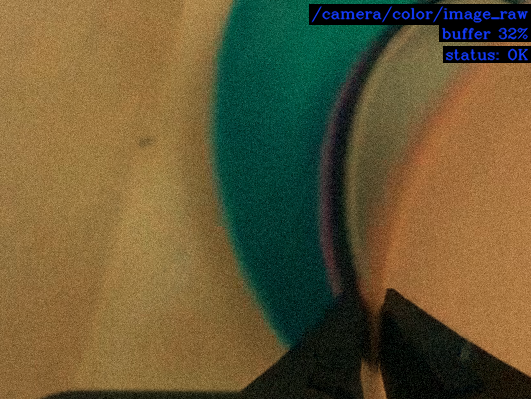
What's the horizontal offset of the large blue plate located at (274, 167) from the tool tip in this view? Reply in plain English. 31 mm left, roughly.
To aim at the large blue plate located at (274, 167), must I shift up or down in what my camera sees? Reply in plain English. Head up to aim at the large blue plate located at (274, 167).
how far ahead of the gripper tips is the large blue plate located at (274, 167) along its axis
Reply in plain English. 61 mm or so.
